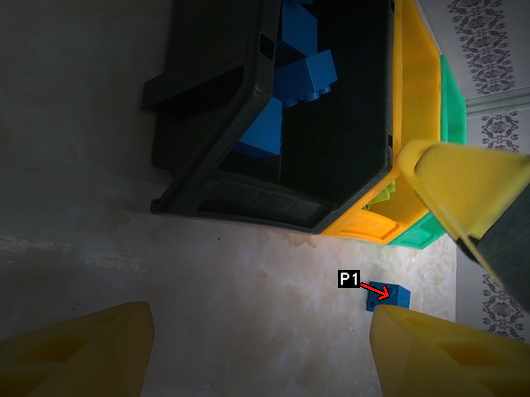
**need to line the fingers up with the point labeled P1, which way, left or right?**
right

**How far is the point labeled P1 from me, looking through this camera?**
roughly 340 mm

